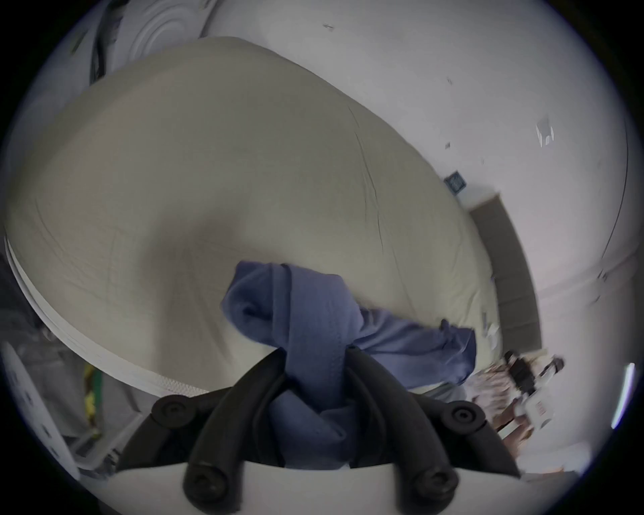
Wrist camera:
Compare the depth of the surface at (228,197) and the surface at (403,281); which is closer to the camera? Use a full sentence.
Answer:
Depth-wise, of the surface at (228,197) and the surface at (403,281), the nearer is the surface at (228,197).
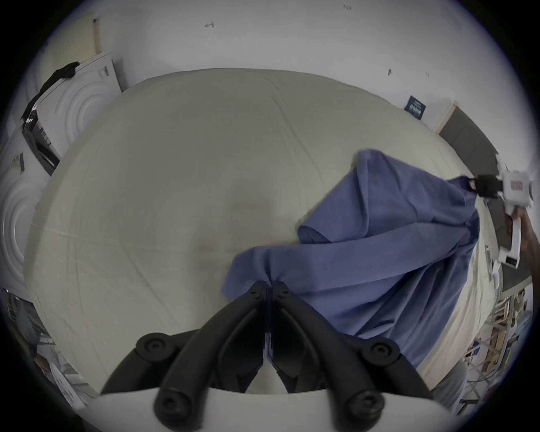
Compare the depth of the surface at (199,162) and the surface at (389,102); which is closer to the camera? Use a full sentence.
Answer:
Depth-wise, of the surface at (199,162) and the surface at (389,102), the nearer is the surface at (199,162).
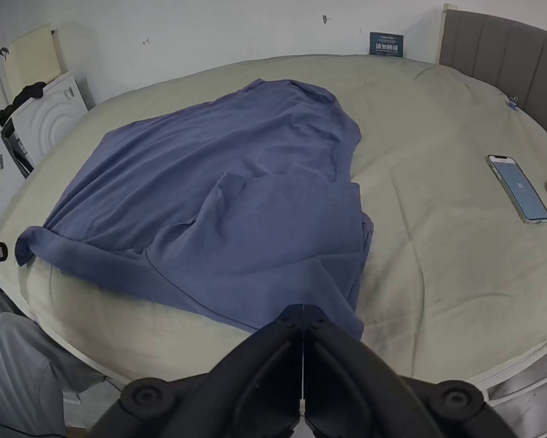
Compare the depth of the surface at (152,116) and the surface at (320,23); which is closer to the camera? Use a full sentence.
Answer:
Depth-wise, of the surface at (152,116) and the surface at (320,23), the nearer is the surface at (152,116).
